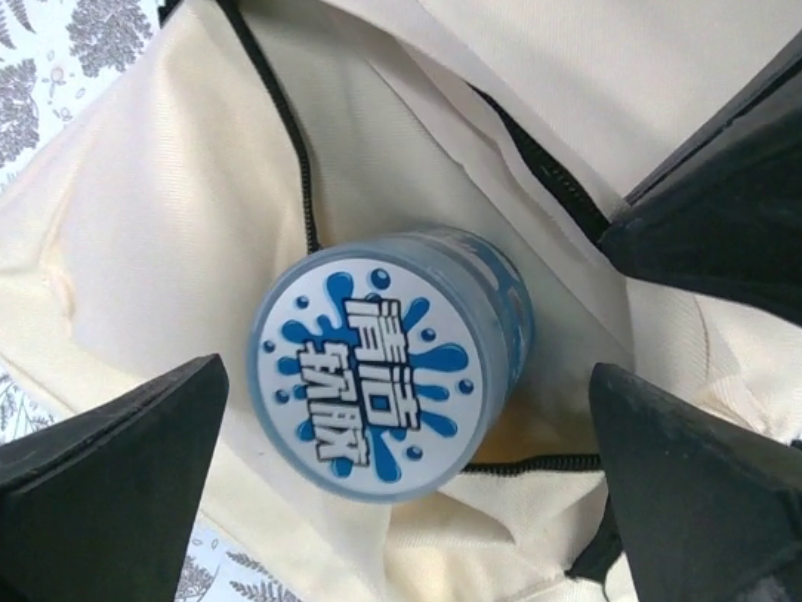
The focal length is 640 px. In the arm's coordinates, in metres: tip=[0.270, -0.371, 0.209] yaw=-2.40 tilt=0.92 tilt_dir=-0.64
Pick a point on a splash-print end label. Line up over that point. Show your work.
Splash-print end label: pixel (369, 389)
Going straight down, the gripper lands at: (402, 376)
Error right in the picture ≈ -0.009 m
Error up in the picture ≈ -0.004 m
Picture right, in the arm's axes = (cos(yaw), sin(yaw)) = (cos(-2.40), sin(-2.40)) = (-0.737, -0.675)
Picture up, in the arm's axes = (-sin(yaw), cos(yaw)) = (0.675, -0.737)
Move = error right * picture right + error up * picture up = -0.009 * (-0.737, -0.675) + (-0.004) * (0.675, -0.737) = (0.004, 0.009) m
Goal = tip + move = (0.270, -0.371) + (0.004, 0.009) = (0.274, -0.362) m
Length of the move = sqrt(0.004^2 + 0.009^2) = 0.010 m
Lined up already (within 0.02 m)? 0.010 < 0.02, so yes
